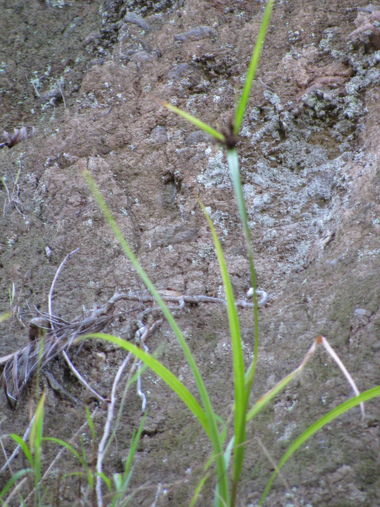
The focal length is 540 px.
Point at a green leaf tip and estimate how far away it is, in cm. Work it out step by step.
Pixel: (195, 121)
Edge pixels: (160, 100), (225, 140)
Size in the image = √((225 − 160)² + (140 − 100)²) = 76 px
Physical size ≈ 6.2 cm
Distance = focal length × physical size / size in the image = 540 × 6.2 / 76 = 44.1 cm
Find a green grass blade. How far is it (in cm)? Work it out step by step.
Pixel: (236, 355)
Edge pixels: (198, 199), (236, 481)
Size in the image = √((236 − 198)² + (481 − 199)²) = 285 px
Physical size ≈ 25.9 cm
Distance = focal length × physical size / size in the image = 540 × 25.9 / 285 = 49.1 cm
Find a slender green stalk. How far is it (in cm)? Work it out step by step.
Pixel: (247, 234)
Edge pixels: (235, 151), (247, 404)
Size in the image = √((247 − 235)² + (404 − 151)²) = 253 px
Physical size ≈ 20.6 cm
Distance = focal length × physical size / size in the image = 540 × 20.6 / 253 = 44.0 cm
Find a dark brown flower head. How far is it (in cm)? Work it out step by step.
Pixel: (229, 135)
Edge pixels: (229, 116), (231, 149)
Size in the image = √((231 − 229)² + (149 − 116)²) = 33 px
Physical size ≈ 2.4 cm
Distance = focal length × physical size / size in the image = 540 × 2.4 / 33 = 39.3 cm
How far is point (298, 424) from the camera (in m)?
0.635
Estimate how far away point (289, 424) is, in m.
0.643
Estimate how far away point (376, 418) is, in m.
0.580
